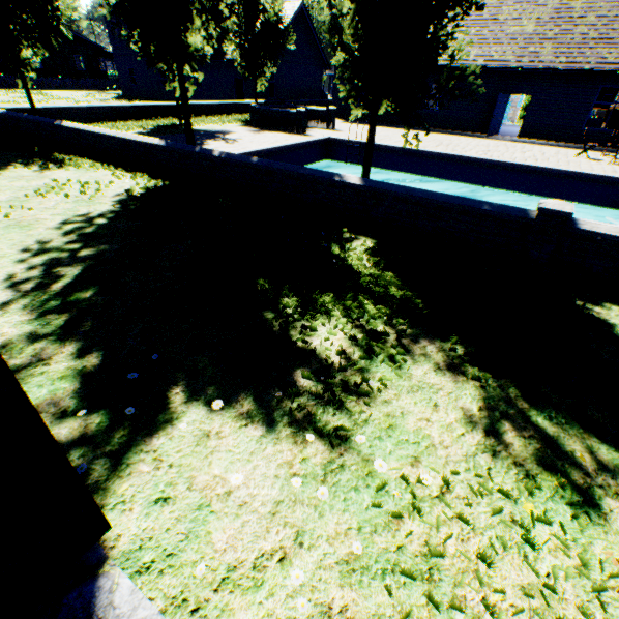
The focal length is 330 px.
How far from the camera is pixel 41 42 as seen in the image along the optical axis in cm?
1186

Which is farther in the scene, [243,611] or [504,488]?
[504,488]

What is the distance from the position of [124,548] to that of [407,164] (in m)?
16.3

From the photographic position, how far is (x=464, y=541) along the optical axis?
2.06m

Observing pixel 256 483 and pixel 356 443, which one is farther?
pixel 356 443

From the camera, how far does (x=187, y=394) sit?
2.92 meters

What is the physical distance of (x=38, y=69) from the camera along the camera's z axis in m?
39.6

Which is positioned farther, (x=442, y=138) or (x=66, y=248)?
(x=442, y=138)

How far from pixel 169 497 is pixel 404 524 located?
1547 mm

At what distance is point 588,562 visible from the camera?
6.39 feet

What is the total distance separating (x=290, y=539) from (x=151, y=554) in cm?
81

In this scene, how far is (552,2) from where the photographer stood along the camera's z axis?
63.7 feet

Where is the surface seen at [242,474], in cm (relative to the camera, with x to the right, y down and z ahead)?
(-47, 117, 235)

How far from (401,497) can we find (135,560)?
1.68 meters

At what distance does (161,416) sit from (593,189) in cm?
1575

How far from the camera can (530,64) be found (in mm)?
18381

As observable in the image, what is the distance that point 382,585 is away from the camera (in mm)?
1868

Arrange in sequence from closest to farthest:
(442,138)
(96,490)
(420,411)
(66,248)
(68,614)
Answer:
(68,614) → (96,490) → (420,411) → (66,248) → (442,138)

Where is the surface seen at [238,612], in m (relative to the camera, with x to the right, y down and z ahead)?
(-0.37, 1.59, 1.75)

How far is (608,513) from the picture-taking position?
223 centimetres

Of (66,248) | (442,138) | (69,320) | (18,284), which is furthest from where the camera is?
(442,138)

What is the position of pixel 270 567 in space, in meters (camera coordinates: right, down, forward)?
(-0.22, 1.49, 1.91)

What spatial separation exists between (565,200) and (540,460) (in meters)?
13.9
